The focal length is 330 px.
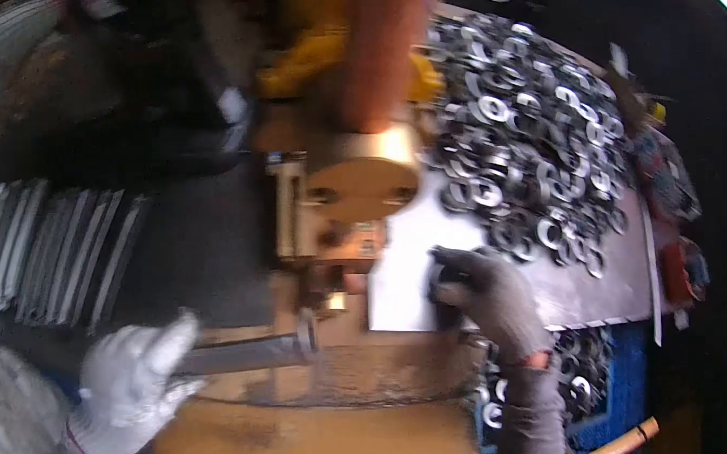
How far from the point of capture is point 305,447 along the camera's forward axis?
304 mm

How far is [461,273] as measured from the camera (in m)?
0.41

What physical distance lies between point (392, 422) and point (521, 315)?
0.678ft

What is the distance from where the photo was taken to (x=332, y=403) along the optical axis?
0.40 m

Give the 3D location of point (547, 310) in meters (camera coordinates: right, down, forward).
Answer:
(0.329, 0.135, 0.507)

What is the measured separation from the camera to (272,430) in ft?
1.06

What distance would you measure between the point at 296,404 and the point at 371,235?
282 mm

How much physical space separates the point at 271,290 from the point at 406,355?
20.0 centimetres

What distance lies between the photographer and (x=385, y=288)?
17.11 inches

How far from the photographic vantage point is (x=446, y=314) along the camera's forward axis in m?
0.45

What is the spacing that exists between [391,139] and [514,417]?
36.2 centimetres

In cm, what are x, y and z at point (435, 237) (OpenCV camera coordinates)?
(10.8, 1.4, 48.9)

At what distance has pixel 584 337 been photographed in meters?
0.62

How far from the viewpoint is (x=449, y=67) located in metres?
0.59

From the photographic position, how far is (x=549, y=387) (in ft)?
1.03

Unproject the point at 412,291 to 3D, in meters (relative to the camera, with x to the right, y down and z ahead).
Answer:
(0.067, 0.086, 0.442)
